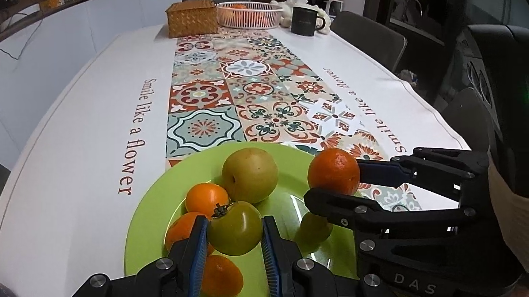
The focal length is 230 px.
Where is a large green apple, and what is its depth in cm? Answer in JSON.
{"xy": [250, 171], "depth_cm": 18.3}
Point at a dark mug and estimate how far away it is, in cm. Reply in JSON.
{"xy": [302, 17], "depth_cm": 59.6}
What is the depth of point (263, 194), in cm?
19.0
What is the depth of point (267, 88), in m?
0.368
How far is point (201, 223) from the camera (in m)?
0.110
